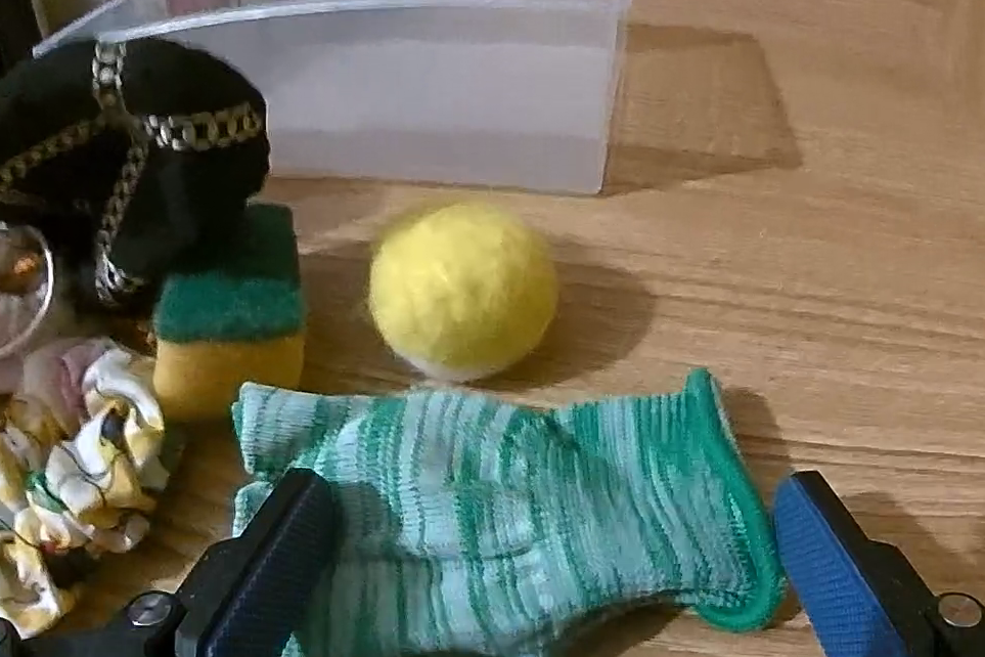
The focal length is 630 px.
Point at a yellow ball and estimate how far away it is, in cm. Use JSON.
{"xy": [462, 282], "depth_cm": 14.3}
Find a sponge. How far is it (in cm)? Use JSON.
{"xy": [229, 315], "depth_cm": 13.4}
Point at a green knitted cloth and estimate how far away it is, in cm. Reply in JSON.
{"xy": [496, 527], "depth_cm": 11.0}
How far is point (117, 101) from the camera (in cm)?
10.5
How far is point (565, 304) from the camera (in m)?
0.19
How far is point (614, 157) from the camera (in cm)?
24.8
